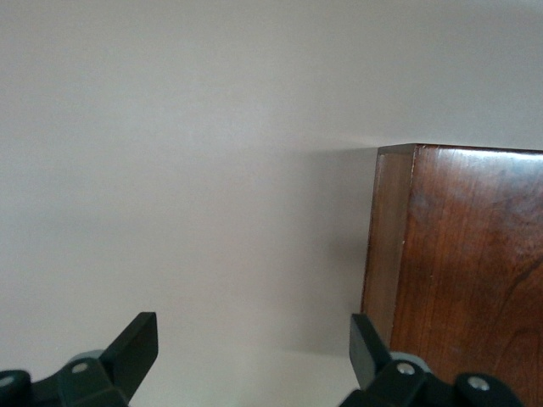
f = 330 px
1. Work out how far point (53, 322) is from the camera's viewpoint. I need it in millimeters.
In this image, the depth of point (53, 322) is roughly 687 mm.
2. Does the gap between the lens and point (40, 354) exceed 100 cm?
No.
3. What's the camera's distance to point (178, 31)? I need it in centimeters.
The estimated depth of point (178, 31) from the camera is 57.0 cm.
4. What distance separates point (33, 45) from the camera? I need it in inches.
Point (33, 45) appears at a camera distance of 23.7 in.
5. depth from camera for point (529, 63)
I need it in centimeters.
The estimated depth of point (529, 63) from the camera is 51.9 cm.
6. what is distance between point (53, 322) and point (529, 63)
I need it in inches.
Point (53, 322) and point (529, 63) sit about 39.6 in from each other.
